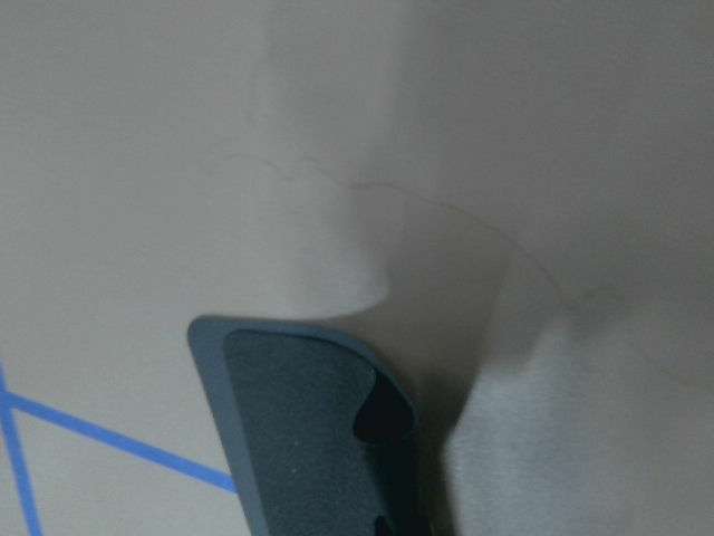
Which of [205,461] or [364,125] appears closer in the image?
[364,125]

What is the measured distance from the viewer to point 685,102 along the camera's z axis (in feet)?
0.350

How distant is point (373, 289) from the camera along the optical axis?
150mm

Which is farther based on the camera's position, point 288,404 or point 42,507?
point 42,507

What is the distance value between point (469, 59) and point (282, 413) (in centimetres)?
13.1

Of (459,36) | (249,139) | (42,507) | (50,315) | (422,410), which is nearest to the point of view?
(459,36)

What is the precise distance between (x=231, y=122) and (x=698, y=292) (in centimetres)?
12.6

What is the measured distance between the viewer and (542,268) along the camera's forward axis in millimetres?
132

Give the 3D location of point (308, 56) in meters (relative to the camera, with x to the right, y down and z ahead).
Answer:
(-0.012, -0.051, 0.125)

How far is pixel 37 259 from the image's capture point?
18.5cm

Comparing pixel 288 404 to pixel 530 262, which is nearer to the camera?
pixel 530 262

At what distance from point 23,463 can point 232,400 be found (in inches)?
5.77

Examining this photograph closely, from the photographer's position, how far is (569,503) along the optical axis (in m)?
0.164

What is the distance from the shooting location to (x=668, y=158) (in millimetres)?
112

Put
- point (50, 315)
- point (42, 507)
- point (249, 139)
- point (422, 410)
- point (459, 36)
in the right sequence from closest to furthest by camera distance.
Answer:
point (459, 36)
point (249, 139)
point (422, 410)
point (50, 315)
point (42, 507)

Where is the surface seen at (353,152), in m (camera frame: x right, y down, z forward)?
(-0.001, -0.029, 0.133)

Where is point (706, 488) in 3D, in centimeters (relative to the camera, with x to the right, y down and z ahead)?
(10.1, 6.5, 14.8)

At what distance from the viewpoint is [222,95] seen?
0.136 meters

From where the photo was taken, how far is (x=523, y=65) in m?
0.112

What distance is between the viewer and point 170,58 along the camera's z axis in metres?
0.135

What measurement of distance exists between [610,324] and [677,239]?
0.027m

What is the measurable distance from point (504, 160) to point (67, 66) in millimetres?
123
